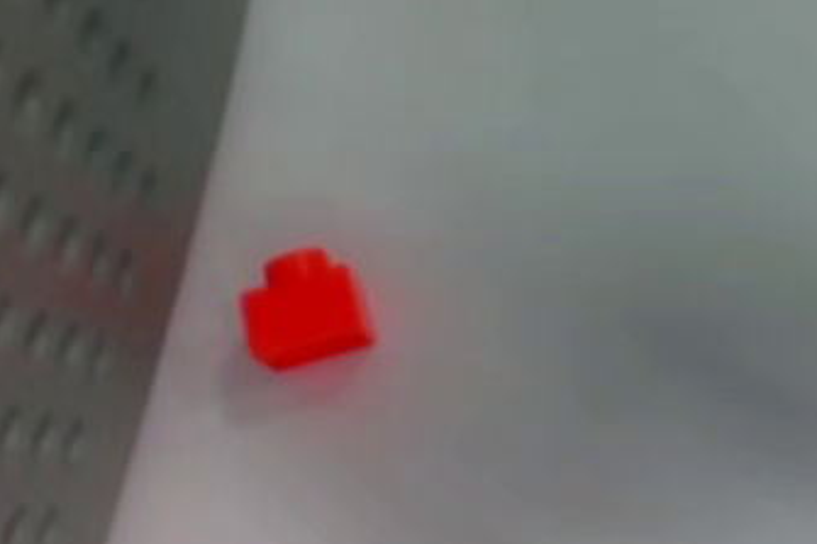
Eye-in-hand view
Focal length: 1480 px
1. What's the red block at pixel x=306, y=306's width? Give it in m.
~0.017 meters
